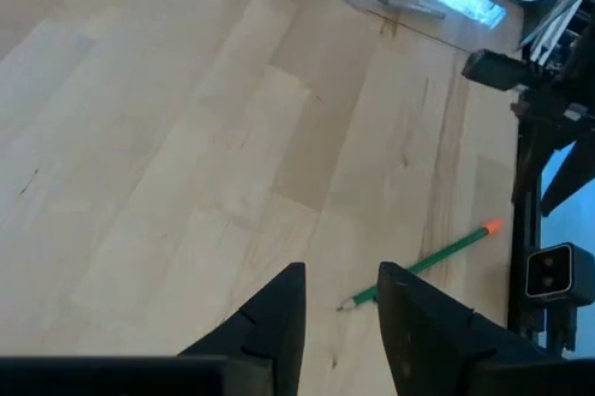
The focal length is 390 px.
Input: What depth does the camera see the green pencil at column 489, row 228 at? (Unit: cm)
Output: 36.8
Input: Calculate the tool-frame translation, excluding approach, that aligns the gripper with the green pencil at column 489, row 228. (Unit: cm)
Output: 16.4 to the right, 7.8 down
